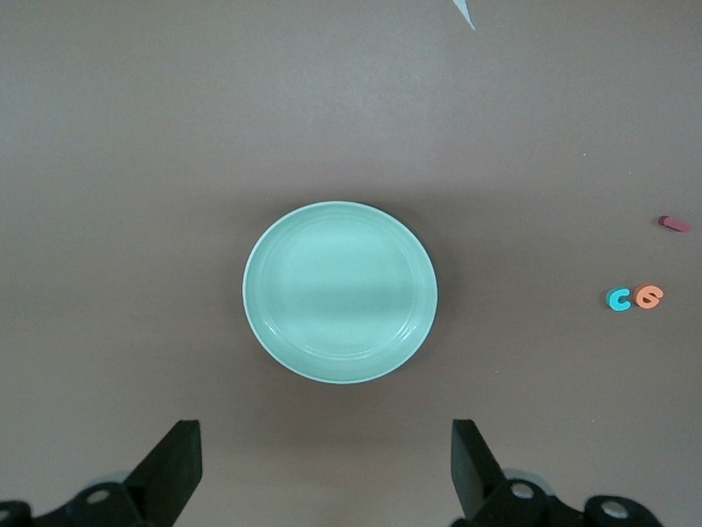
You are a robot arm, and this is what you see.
Operator: Is the separation between the green plate seen at <341, 291> and the tool tip below 66 cm?
A. Yes
B. No
Robot: A. Yes
